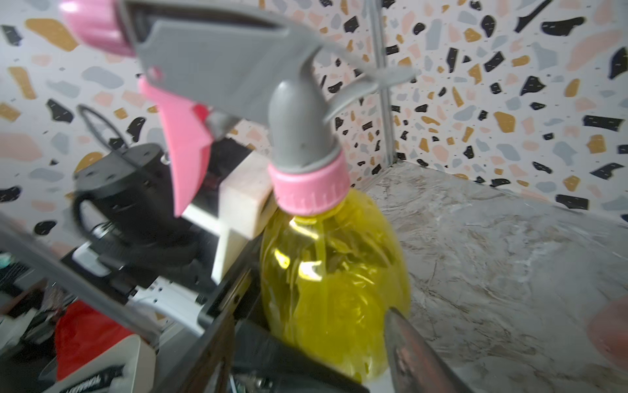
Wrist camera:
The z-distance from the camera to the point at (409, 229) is 0.64 meters.
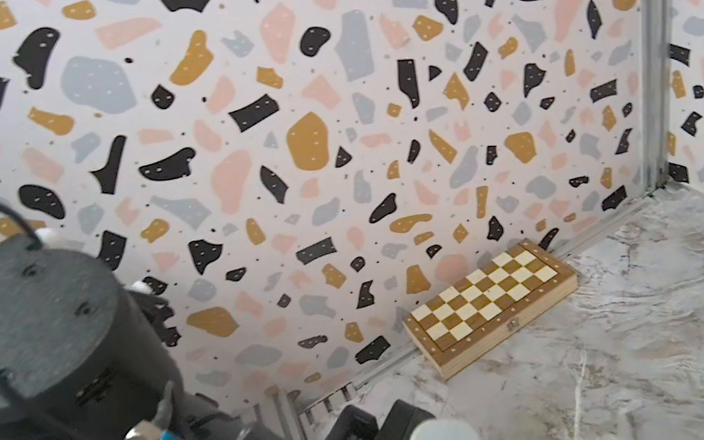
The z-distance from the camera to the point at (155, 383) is 0.20 meters.
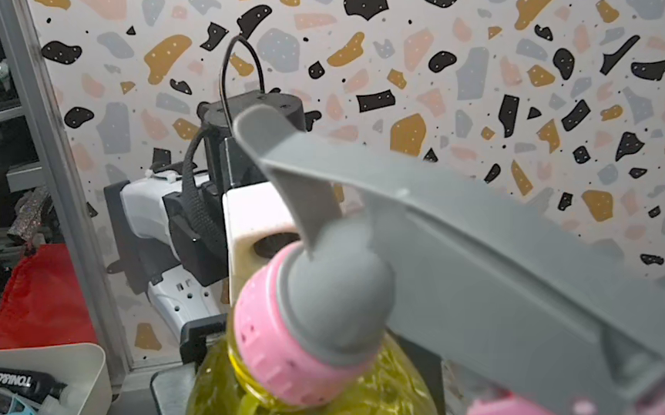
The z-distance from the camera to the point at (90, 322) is 0.80 meters.
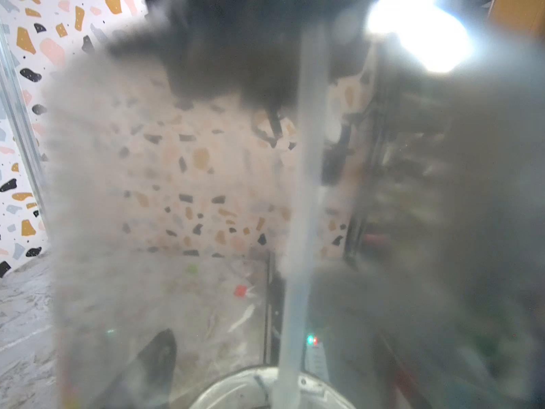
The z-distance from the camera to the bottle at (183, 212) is 0.61 meters.
